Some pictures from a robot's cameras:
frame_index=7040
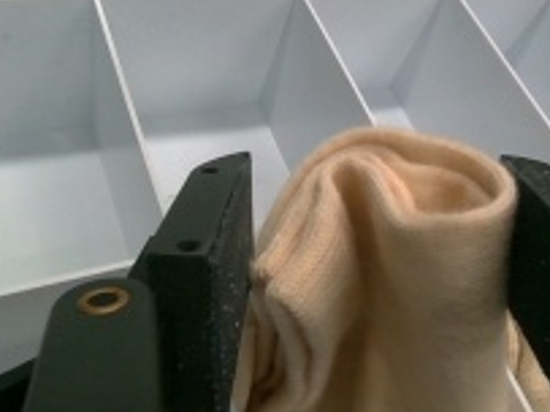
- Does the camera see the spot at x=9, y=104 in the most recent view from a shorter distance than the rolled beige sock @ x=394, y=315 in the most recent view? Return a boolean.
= false
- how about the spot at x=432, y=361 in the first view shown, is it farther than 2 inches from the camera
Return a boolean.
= true
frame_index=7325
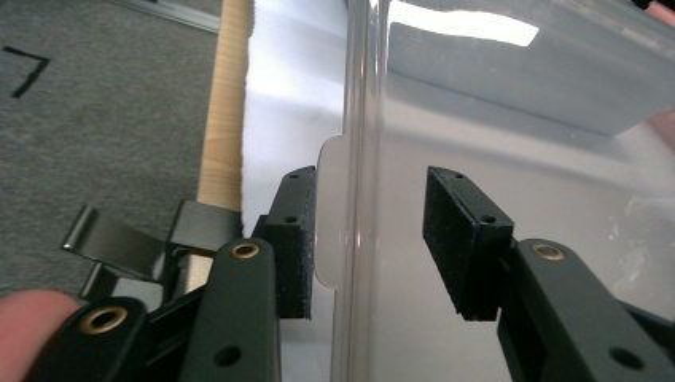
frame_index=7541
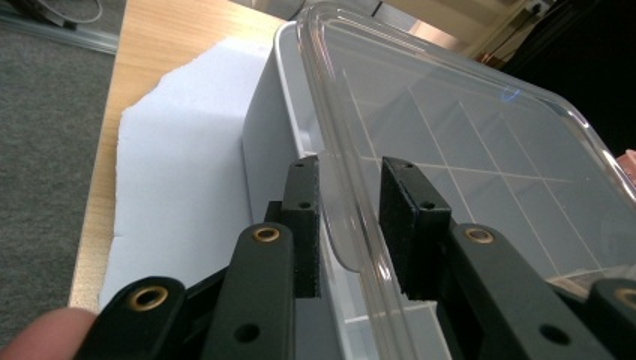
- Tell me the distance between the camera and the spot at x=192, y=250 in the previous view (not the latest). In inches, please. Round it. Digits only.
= 5
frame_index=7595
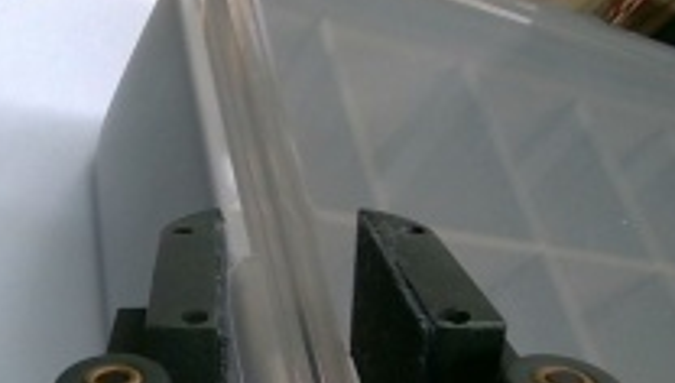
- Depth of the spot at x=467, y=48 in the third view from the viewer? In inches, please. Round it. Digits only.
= 72
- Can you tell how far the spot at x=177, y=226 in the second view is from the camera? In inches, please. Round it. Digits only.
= 5
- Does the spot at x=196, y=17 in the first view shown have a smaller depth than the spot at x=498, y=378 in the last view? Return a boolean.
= false
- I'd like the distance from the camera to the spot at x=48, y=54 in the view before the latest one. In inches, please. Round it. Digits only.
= 38
